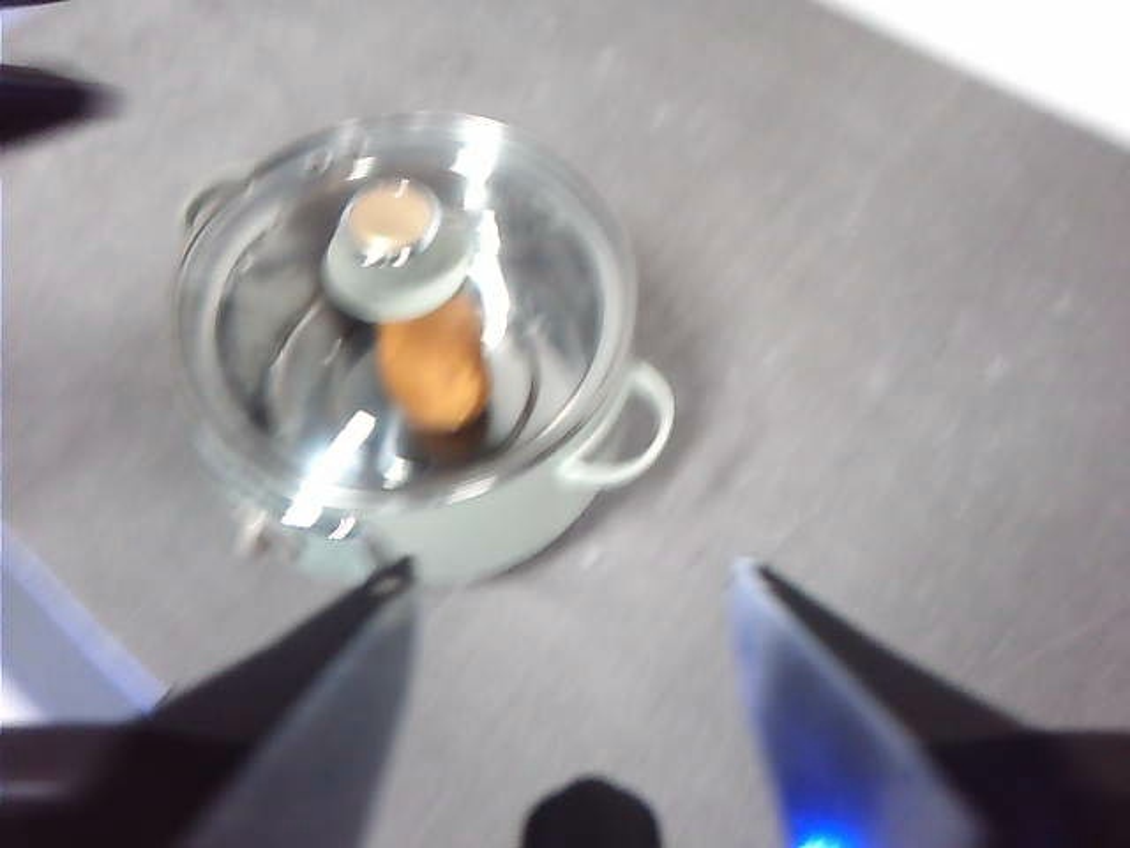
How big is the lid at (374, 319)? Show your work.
Real span ≈ 23.6 cm
Opposite edges: (188, 373), (626, 247)
Apparent span = √((626 − 188)² + (373 − 247)²) = 456 px
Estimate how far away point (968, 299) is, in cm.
59.5
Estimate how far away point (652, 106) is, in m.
0.684
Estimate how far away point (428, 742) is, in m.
0.443
